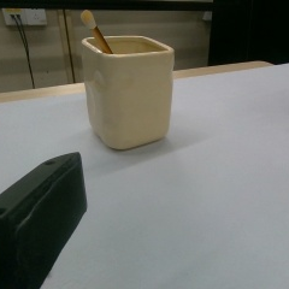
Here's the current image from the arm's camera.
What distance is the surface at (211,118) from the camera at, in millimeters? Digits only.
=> 384
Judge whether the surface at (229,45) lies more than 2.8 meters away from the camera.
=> No.
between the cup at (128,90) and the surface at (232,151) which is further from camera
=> surface at (232,151)
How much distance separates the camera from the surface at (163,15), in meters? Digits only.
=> 1.617
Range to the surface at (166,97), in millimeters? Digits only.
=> 294
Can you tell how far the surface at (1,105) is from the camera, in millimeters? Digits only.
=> 407
